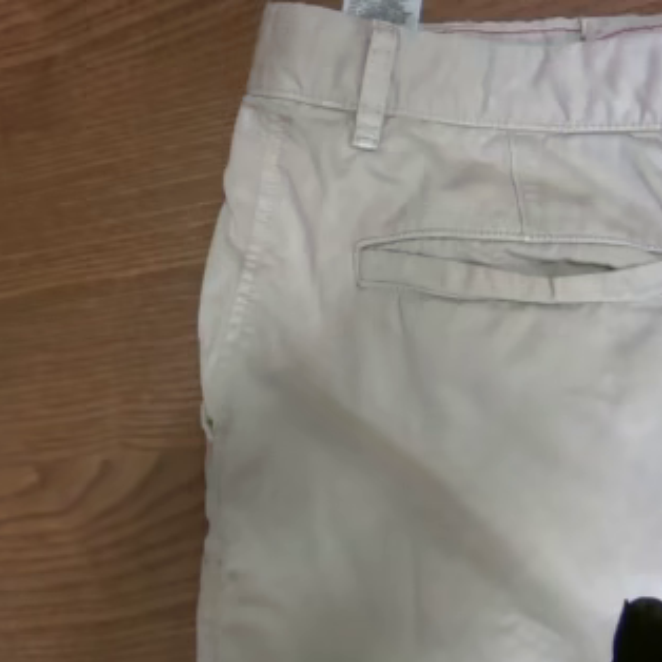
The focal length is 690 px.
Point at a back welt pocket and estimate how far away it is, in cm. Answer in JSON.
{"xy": [450, 264], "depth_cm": 31.7}
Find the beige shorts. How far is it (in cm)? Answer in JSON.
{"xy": [580, 306], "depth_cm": 30.8}
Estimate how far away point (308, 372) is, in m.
0.328
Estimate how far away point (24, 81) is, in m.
0.356
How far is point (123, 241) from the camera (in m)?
0.345
